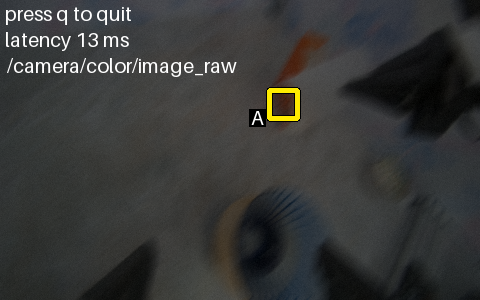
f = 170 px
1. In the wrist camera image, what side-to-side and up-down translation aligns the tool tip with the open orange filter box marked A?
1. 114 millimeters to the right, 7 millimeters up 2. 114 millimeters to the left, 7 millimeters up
1
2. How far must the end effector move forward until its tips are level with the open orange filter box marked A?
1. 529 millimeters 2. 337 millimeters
2
